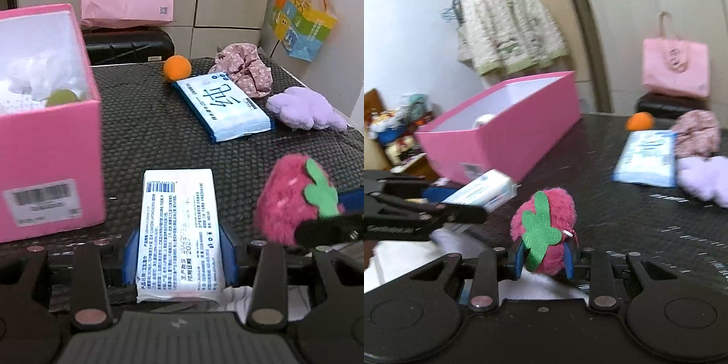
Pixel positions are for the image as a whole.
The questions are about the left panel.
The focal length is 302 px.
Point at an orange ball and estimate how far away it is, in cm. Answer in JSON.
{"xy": [177, 67], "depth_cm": 41.0}
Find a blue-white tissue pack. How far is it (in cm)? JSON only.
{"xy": [224, 106], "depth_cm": 37.0}
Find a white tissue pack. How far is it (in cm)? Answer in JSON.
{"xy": [178, 229], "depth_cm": 14.7}
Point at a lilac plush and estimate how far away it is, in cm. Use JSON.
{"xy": [307, 108], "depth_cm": 35.7}
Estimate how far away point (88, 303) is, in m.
0.066
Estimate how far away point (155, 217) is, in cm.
15.3
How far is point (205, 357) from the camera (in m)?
0.047
